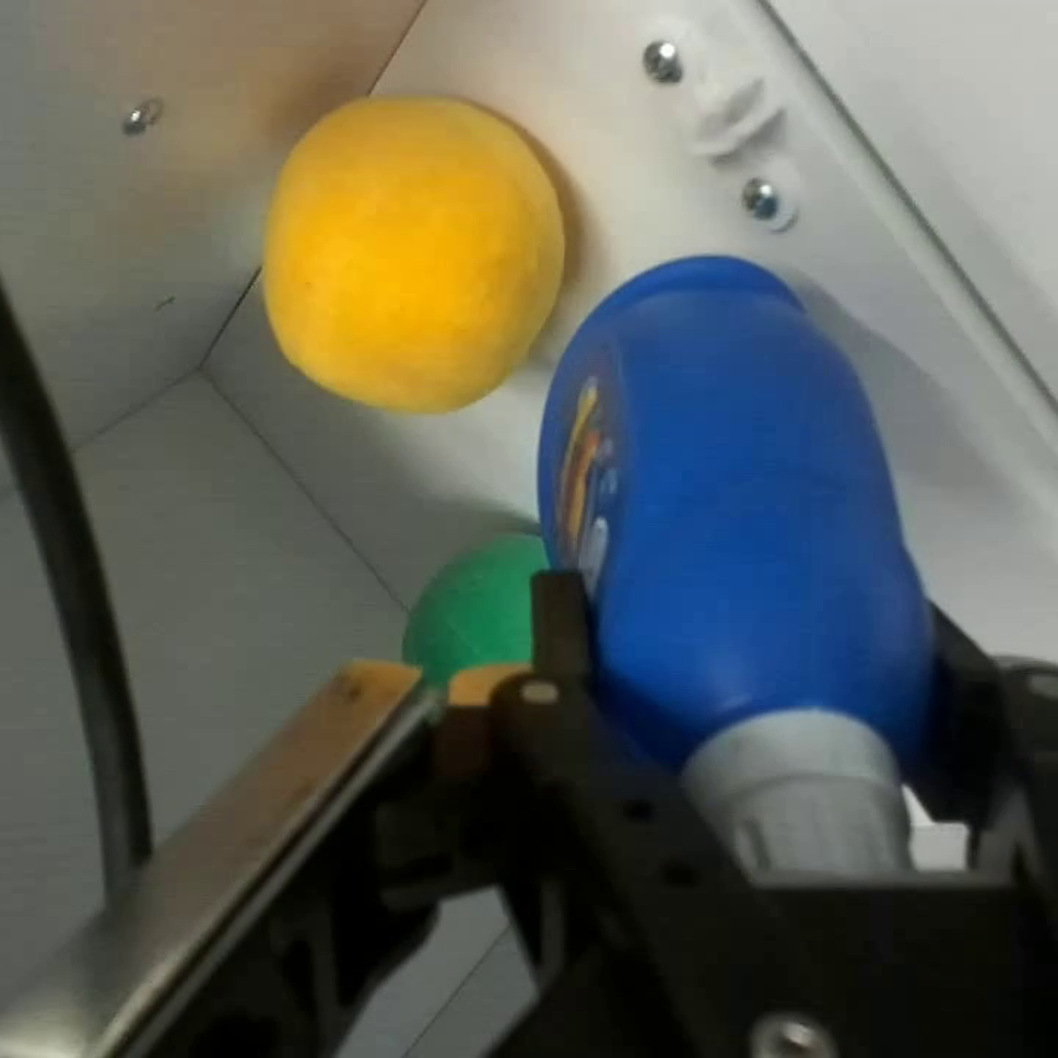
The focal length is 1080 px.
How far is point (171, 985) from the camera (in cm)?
8.2
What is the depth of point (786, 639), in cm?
12.7
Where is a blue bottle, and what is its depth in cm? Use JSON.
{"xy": [732, 485], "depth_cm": 14.4}
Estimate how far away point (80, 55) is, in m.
0.155
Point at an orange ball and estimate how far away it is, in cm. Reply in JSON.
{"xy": [413, 253], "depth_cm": 21.8}
